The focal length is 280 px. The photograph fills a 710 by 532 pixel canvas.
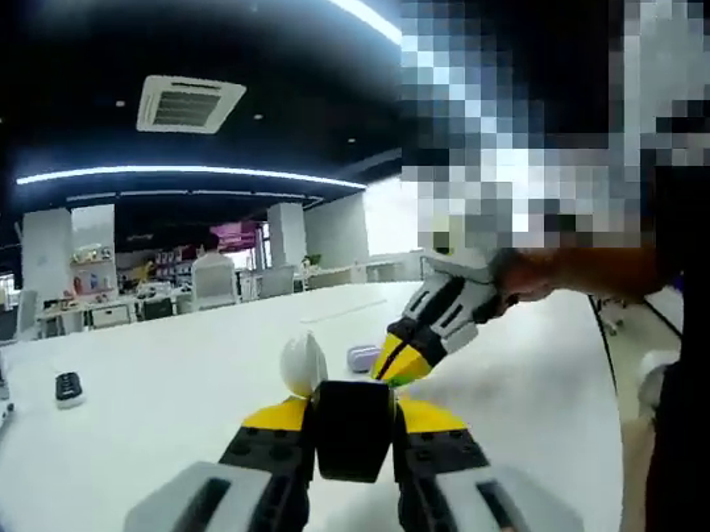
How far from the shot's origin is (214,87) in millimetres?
1745

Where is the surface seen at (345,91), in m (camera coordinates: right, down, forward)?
(-0.092, -1.824, 2.486)

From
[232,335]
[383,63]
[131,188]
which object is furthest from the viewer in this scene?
[131,188]

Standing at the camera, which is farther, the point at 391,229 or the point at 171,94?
the point at 391,229

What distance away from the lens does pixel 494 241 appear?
20.9cm

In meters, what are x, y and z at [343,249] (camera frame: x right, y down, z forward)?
(-0.248, -0.343, 5.802)

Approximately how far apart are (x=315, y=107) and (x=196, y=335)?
9.412 feet

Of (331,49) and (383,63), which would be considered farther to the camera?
(383,63)

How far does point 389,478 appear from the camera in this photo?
13.2cm

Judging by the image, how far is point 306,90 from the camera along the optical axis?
2348 mm

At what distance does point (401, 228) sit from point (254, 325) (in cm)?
480.0

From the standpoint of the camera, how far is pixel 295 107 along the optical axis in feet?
8.611

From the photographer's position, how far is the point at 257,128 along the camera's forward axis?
2.868 meters

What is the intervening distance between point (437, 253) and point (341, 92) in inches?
114.34

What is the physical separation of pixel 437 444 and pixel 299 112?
3286 mm

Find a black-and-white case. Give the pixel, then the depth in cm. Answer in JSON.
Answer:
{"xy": [344, 411], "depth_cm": 9.0}

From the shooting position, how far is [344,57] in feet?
6.345

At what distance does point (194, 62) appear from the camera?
148.7 cm
